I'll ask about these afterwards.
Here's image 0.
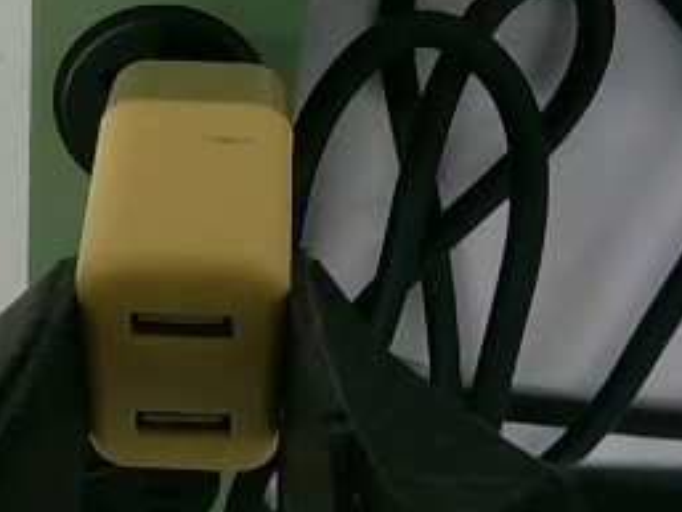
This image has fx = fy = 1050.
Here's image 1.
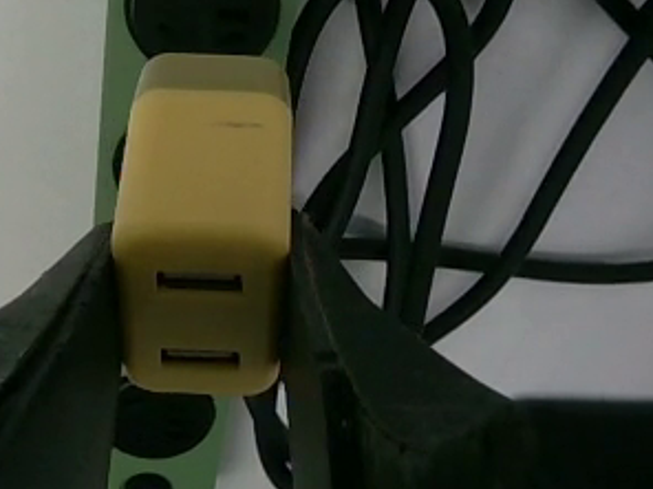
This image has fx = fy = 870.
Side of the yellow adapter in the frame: left.
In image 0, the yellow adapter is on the left.
